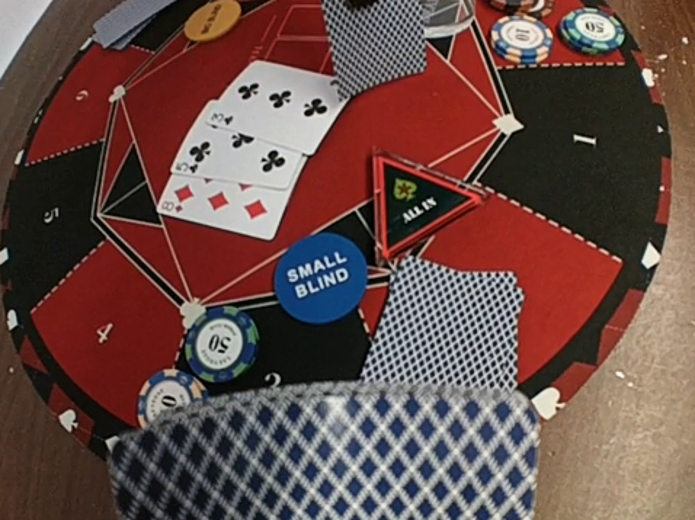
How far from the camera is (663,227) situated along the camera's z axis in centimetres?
22.3

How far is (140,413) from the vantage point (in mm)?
235

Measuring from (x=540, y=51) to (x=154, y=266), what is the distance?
0.269 metres

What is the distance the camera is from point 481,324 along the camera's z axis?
222mm

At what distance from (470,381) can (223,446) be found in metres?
0.172

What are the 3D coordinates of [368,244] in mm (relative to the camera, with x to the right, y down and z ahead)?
(11, -8, 252)

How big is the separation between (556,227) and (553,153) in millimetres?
46

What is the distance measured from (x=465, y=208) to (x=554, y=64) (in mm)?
122

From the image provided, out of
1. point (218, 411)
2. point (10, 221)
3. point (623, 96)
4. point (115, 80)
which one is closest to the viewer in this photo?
point (218, 411)

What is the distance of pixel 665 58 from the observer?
265 millimetres

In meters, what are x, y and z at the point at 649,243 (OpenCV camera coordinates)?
(0.156, -0.011, 0.222)

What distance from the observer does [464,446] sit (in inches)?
2.41

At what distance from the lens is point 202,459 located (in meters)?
0.059

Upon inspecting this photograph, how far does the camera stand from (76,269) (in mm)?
288

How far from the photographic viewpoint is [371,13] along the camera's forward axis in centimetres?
24.4

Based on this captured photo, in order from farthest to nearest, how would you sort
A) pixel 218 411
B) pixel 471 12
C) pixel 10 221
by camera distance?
pixel 10 221 > pixel 471 12 > pixel 218 411

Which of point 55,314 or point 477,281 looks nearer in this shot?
point 477,281

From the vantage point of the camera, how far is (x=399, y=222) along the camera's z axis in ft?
0.816

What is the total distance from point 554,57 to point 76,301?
34.1 centimetres

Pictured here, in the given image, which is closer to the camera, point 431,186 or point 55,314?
point 431,186

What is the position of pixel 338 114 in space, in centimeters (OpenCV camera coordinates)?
(-0.6, -8.8, 28.5)

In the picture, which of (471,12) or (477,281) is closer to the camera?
(477,281)

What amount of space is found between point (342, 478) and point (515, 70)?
282 millimetres
